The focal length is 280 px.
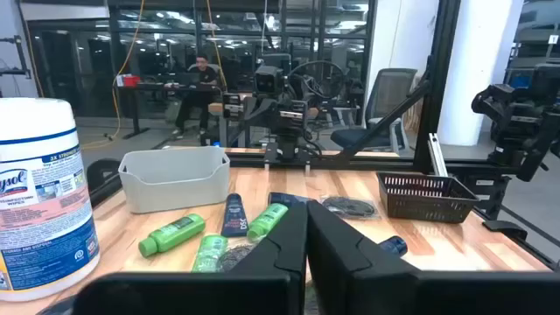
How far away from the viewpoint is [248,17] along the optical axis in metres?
3.471

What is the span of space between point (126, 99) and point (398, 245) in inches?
159.38

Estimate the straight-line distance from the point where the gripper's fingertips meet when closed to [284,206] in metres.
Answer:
0.406

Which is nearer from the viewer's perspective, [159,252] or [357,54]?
[159,252]

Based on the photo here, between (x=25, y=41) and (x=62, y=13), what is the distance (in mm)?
556

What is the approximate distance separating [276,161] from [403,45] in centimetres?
325.3

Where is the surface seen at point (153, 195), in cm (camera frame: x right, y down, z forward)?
(-22.6, 6.2, 49.8)

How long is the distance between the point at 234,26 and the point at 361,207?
3518 millimetres

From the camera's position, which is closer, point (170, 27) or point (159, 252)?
point (159, 252)

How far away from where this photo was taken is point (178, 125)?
3.632 m

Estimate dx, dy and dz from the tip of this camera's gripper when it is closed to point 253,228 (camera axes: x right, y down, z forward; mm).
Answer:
(-53, 85, 321)

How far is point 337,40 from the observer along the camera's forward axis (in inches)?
135.61

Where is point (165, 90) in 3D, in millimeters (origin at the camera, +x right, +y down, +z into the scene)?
(-1448, -871, 3525)

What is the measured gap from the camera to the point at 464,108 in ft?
11.020

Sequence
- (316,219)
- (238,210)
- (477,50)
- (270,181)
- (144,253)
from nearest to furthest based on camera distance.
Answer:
1. (316,219)
2. (144,253)
3. (238,210)
4. (270,181)
5. (477,50)

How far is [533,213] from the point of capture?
2.238m

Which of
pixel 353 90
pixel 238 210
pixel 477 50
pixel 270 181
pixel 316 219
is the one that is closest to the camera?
pixel 316 219

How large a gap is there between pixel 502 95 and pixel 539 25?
146.84 inches

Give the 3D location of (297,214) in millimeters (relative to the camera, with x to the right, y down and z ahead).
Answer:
(5, 18, 91)

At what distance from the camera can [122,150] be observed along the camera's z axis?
3186 mm

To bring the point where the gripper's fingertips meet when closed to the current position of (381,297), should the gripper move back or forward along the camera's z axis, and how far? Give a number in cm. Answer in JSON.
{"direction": "back", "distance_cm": 6.4}

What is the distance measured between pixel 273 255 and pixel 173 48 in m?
4.057

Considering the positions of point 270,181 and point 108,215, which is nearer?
point 108,215

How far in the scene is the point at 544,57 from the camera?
3302mm

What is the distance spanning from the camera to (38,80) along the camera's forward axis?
372.2 cm

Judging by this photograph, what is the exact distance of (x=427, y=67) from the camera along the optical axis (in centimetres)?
69.6

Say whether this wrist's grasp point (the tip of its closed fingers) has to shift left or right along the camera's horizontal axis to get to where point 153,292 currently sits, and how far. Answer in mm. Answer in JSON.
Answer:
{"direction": "left", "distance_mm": 26}
